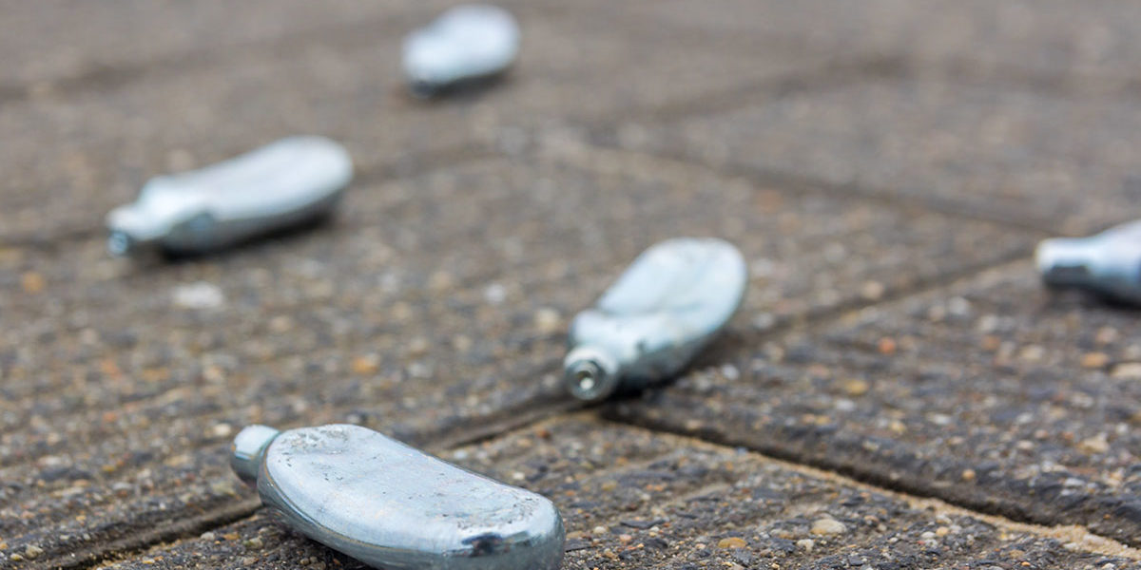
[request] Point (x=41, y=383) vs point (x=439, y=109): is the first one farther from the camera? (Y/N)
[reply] N
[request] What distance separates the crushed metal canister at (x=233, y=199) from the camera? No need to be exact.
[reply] Close to 44 centimetres.
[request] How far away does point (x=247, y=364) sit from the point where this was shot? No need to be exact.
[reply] That's 39 centimetres.
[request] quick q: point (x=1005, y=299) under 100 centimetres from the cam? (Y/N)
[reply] Y
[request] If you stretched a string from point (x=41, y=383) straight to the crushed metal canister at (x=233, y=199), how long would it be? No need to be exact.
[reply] Around 7 centimetres.
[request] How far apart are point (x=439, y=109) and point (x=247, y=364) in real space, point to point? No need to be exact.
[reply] Around 18 centimetres.
